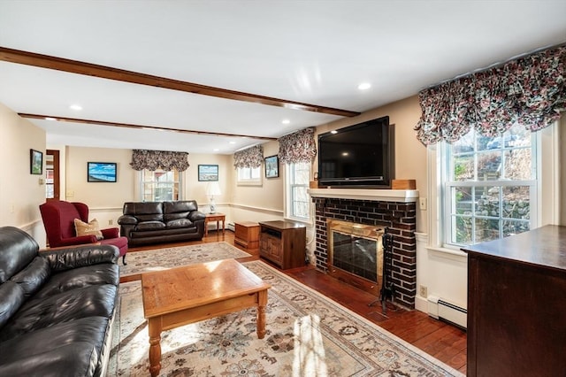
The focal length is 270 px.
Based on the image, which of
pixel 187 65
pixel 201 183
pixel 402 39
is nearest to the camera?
pixel 402 39

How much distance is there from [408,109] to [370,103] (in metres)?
0.40

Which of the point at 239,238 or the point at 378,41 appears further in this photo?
the point at 239,238

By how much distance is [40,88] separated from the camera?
2477 millimetres

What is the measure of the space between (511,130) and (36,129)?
19.2 ft

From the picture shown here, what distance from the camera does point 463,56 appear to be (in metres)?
1.90

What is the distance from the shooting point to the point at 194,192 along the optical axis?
7398 mm

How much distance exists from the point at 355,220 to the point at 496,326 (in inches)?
85.9

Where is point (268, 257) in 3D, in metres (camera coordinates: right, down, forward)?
(-0.24, 1.15, 4.41)

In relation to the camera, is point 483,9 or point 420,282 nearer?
point 483,9

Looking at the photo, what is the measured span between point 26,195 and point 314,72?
408cm

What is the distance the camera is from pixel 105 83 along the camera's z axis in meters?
2.39

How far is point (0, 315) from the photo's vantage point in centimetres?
156

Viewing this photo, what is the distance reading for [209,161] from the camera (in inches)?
298

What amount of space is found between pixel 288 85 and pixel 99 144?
530 centimetres

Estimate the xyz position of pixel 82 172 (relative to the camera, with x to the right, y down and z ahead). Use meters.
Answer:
(-4.63, -0.38, 6.15)

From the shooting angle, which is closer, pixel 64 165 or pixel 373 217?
pixel 373 217

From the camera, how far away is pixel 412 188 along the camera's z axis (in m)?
2.75

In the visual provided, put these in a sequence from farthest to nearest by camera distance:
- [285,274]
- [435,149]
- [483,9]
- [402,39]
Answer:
[285,274] > [435,149] > [402,39] > [483,9]

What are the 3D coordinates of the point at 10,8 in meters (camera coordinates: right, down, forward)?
(-1.39, -0.92, 1.36)

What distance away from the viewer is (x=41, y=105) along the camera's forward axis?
9.77 feet

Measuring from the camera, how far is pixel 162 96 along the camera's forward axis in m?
2.73

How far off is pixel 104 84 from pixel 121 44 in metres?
0.89
